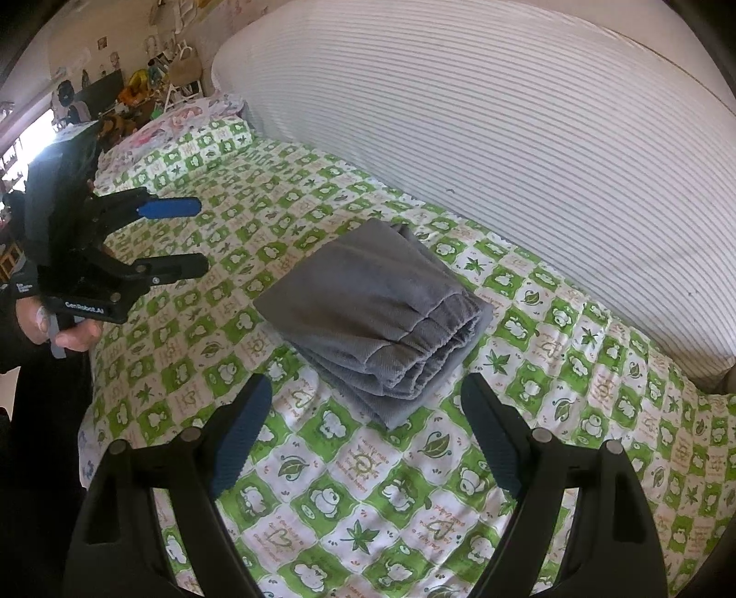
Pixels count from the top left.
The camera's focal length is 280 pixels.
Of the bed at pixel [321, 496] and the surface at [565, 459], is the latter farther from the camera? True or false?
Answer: false
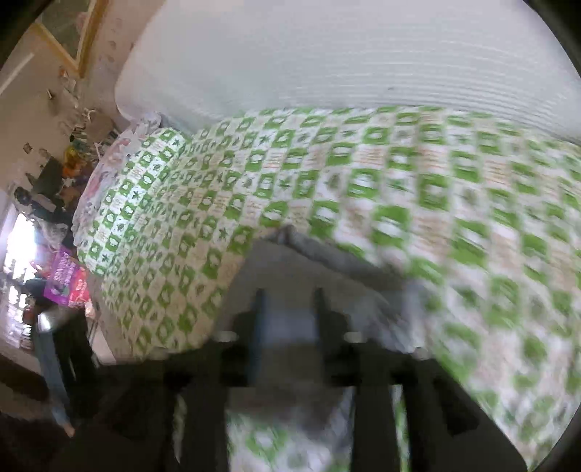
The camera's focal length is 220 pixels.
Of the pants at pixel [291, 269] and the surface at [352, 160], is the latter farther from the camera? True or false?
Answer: true
